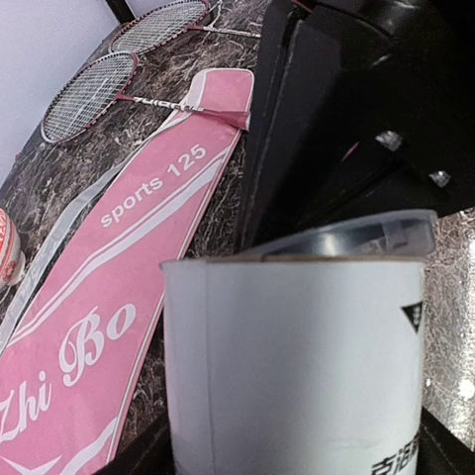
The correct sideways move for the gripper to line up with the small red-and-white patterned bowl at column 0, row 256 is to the left.
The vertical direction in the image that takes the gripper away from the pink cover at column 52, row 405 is up.
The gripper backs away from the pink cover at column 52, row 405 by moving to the right.
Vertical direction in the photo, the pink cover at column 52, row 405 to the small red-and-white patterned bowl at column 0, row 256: up.
